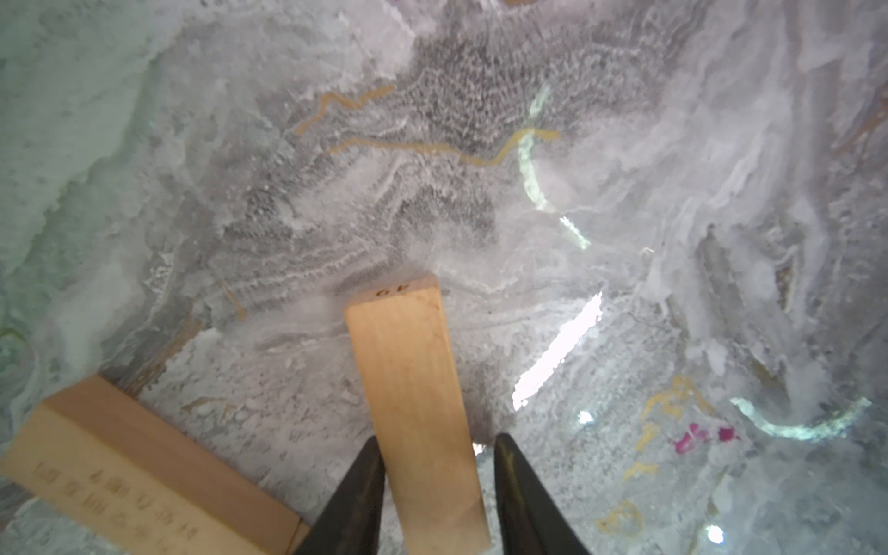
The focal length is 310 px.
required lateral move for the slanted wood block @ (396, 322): left
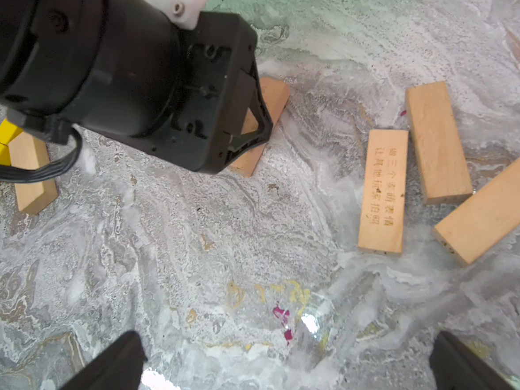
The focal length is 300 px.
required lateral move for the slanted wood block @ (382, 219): right
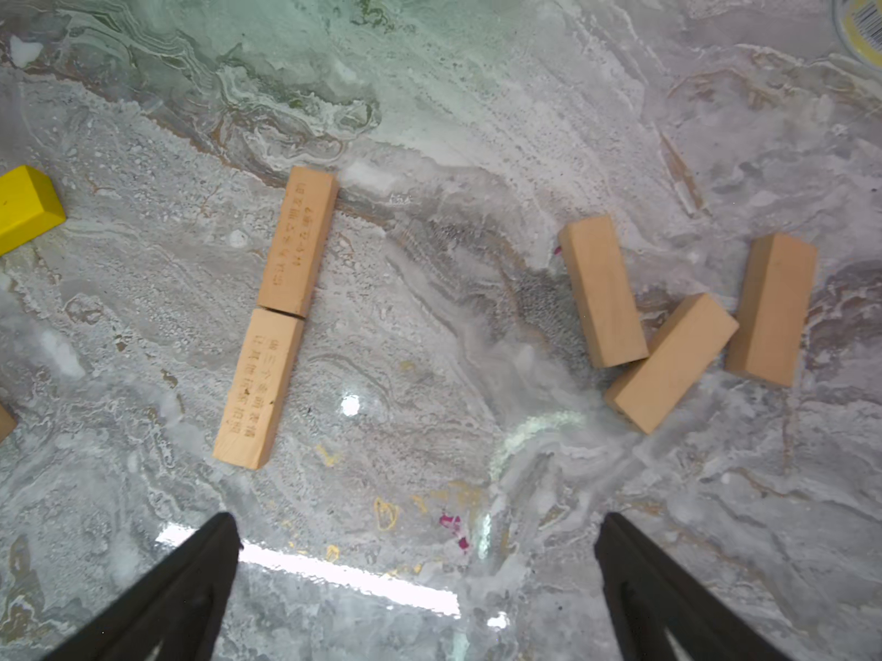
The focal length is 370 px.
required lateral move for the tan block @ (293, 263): left
